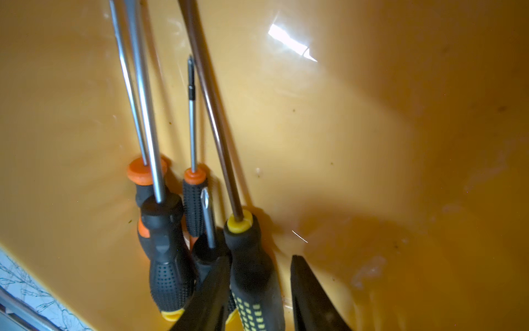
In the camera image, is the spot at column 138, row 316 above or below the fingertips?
below

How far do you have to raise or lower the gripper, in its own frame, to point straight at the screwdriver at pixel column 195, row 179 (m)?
0.037 up

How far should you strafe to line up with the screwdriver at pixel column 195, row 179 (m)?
0.035 left

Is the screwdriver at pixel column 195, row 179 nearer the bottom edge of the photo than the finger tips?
no

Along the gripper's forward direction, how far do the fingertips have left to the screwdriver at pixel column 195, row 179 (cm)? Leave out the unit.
2.1

